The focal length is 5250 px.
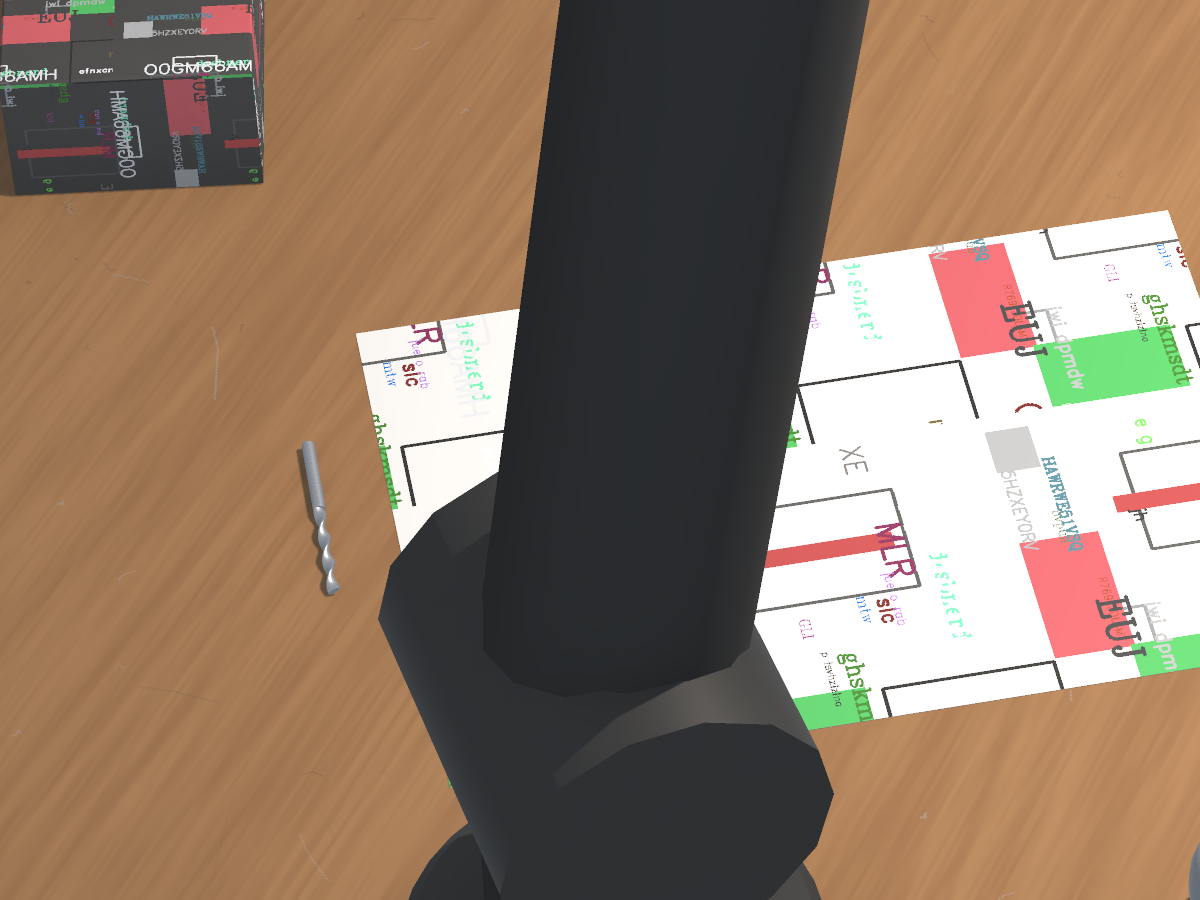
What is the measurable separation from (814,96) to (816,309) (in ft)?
1.708

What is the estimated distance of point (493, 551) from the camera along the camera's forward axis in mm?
1504

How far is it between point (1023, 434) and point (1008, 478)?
0.070 feet

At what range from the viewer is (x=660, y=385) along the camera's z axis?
1410 millimetres

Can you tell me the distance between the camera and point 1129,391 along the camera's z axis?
183.8cm

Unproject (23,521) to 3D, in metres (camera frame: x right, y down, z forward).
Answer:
(-0.199, 0.025, 1.813)

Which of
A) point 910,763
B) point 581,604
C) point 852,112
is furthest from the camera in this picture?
point 852,112

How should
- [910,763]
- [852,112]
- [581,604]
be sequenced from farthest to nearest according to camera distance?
[852,112], [910,763], [581,604]

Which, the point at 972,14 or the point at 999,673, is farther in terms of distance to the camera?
the point at 972,14

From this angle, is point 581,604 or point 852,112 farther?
point 852,112

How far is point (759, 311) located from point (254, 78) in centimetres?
53.2

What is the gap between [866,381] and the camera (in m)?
1.845

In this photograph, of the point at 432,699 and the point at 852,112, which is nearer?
the point at 432,699

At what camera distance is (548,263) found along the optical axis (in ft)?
4.621

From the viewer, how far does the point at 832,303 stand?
187.1 centimetres

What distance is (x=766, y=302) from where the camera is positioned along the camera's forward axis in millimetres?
1399

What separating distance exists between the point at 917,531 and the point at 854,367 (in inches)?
3.13

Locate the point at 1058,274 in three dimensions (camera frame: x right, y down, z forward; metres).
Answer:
(0.164, -0.063, 1.877)

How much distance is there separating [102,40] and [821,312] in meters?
0.277

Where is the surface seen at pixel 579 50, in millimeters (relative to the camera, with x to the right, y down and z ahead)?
(-5, -103, 1354)

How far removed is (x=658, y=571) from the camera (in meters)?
1.462

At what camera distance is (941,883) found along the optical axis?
1.697 metres

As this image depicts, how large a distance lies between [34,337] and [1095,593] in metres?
0.392
